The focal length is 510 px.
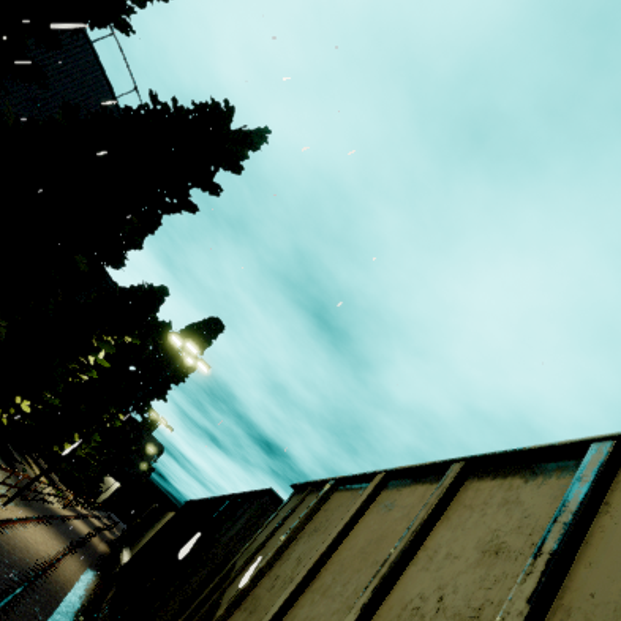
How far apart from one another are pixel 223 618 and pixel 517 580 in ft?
11.3

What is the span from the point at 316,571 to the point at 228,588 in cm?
201

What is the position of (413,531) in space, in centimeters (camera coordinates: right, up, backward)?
(63, -134, -284)

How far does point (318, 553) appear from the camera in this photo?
374 cm

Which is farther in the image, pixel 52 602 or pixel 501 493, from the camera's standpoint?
pixel 52 602

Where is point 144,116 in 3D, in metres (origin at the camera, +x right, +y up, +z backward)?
(-5.09, 6.00, -17.72)

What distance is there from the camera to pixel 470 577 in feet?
7.21

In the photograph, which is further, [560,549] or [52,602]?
[52,602]

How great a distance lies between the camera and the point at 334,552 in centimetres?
373

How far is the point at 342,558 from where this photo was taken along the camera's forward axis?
139 inches

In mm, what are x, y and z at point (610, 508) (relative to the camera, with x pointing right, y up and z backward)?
(1236, -816, -1861)

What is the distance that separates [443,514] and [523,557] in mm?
901

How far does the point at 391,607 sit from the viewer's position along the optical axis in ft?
8.22

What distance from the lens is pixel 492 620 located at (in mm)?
1860

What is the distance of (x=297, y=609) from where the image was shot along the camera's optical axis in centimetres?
340

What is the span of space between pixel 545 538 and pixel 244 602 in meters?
3.42

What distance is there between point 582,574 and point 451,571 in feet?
2.63

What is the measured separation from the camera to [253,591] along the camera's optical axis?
14.6ft

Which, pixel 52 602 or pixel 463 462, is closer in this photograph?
pixel 463 462

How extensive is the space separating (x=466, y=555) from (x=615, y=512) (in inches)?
32.2

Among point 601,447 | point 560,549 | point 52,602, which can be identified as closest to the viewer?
point 560,549

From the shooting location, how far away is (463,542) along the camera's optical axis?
2.48m

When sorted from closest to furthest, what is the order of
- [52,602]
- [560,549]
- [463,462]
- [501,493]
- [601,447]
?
[560,549] < [601,447] < [501,493] < [463,462] < [52,602]
